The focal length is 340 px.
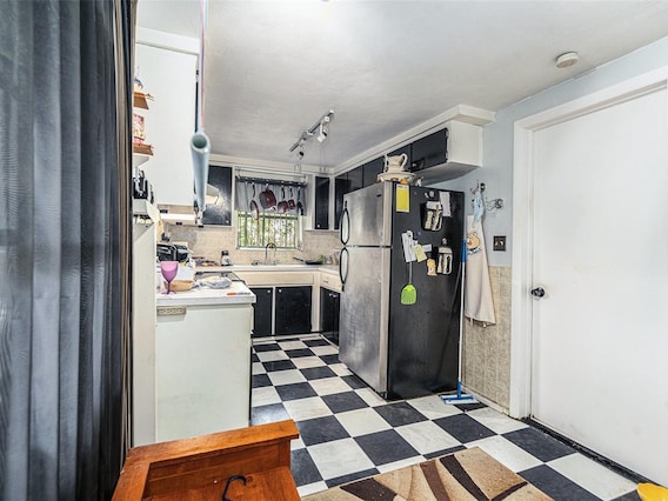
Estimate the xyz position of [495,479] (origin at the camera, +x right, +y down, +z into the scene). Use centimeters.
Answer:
(79, 112, 164)

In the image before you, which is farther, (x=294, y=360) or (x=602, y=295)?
(x=294, y=360)

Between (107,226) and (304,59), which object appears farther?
(304,59)

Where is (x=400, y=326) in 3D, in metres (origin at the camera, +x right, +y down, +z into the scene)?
(0.55, 0.62, 2.75)

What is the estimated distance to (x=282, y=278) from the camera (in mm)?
4383

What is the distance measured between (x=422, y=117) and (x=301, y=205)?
244 cm

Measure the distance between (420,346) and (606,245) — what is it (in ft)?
4.86

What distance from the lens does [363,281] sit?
118 inches

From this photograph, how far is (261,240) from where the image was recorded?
492cm

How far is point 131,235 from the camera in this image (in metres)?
1.24

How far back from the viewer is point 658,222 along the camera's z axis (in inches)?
70.7

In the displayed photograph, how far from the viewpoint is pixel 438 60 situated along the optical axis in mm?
1972

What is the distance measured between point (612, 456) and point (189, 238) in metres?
4.62

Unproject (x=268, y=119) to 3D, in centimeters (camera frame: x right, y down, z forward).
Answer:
(-58, -117, 301)

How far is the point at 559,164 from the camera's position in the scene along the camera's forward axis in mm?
2293

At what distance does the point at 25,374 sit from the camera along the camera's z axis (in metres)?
0.51

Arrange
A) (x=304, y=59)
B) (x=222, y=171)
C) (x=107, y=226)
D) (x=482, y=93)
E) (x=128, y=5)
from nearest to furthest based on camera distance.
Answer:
(x=107, y=226)
(x=128, y=5)
(x=304, y=59)
(x=482, y=93)
(x=222, y=171)

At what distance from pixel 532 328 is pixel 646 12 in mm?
1914

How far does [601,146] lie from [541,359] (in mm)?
1494

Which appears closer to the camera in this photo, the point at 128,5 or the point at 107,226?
the point at 107,226

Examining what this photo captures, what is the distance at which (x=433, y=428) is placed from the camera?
2288 millimetres

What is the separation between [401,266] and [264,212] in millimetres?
2631

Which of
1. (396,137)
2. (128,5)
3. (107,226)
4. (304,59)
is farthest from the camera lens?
(396,137)
